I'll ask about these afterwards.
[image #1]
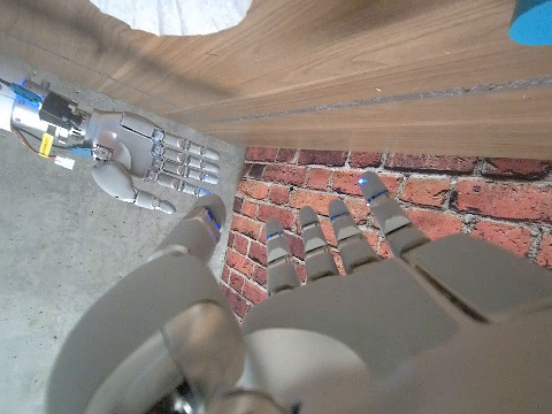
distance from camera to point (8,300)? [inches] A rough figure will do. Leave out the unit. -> 28
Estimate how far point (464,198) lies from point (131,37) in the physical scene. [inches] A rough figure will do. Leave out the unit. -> 25
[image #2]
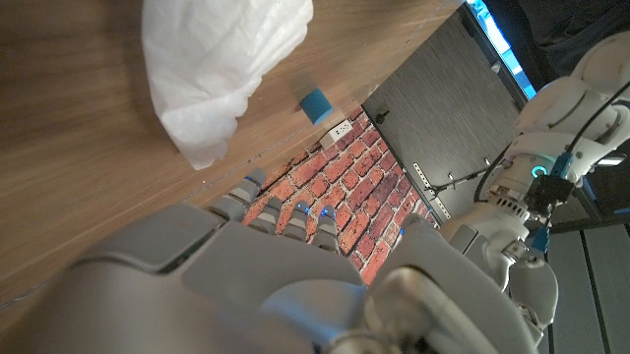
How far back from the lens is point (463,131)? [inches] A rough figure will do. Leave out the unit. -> 69
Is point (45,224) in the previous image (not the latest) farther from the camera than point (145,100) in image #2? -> Yes
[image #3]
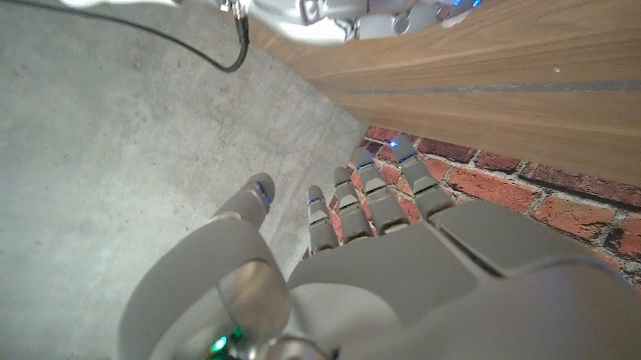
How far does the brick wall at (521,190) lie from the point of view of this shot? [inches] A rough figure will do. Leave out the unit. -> 19
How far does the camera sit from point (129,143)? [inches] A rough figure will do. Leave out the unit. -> 30
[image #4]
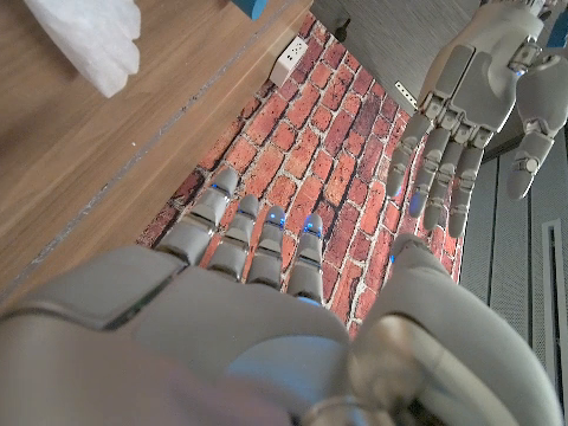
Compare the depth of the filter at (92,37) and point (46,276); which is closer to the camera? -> filter at (92,37)
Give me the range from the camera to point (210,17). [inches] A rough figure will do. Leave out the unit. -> 11
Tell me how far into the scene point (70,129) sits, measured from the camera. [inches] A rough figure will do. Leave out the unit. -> 8
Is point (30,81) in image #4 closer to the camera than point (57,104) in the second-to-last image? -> Yes
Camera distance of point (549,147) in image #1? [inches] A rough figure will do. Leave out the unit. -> 15
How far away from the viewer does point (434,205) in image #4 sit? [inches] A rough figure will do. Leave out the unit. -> 11
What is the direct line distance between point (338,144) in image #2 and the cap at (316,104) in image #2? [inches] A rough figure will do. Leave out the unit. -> 24
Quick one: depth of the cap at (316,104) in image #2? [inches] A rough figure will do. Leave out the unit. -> 13
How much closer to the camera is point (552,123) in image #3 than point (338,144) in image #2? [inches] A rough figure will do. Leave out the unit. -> 24
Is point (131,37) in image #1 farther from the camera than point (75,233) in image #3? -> No
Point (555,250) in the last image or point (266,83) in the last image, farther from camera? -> point (555,250) in the last image
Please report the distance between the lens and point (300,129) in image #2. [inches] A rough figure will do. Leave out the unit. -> 19
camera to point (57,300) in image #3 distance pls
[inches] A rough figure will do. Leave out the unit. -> 33
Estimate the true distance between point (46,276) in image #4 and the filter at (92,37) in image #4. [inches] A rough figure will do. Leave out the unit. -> 10
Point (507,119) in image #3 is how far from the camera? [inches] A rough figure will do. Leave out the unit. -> 15
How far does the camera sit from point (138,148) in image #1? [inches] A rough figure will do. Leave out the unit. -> 16
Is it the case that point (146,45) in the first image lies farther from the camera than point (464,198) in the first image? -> No
